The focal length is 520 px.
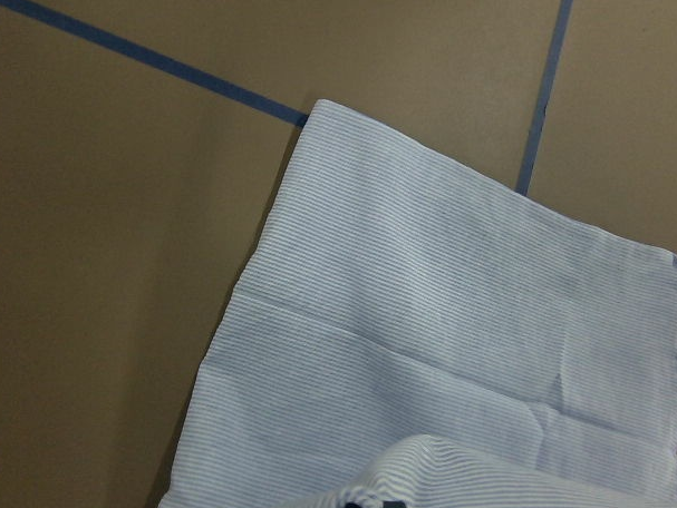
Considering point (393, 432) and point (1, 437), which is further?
point (393, 432)

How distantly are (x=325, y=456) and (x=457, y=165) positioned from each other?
0.701 ft

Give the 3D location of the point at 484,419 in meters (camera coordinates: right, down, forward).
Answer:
(0.098, 0.112, 0.349)

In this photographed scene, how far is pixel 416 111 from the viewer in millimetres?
371

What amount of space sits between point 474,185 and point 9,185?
29.5cm

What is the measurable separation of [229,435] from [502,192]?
24.5 centimetres

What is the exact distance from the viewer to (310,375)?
1.059 feet

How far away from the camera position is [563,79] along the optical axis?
1.316 ft

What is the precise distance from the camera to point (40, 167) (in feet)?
1.01

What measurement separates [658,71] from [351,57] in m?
0.26

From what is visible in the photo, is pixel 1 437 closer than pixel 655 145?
Yes

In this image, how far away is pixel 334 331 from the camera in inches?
13.02

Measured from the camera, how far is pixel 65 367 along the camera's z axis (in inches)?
11.66

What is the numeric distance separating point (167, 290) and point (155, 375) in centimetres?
5.1

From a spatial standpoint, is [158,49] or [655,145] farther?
[655,145]

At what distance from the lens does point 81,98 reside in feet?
1.04

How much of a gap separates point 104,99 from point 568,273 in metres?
0.34

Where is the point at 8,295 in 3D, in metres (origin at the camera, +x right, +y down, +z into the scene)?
(-0.187, 0.024, 0.295)

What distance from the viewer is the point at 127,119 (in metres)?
0.32

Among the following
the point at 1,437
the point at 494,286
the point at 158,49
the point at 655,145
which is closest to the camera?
the point at 1,437

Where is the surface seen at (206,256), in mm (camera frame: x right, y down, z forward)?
(-82, 2, 324)

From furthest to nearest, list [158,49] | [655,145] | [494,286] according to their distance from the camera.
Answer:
1. [655,145]
2. [494,286]
3. [158,49]

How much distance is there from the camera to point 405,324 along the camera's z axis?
13.55 inches
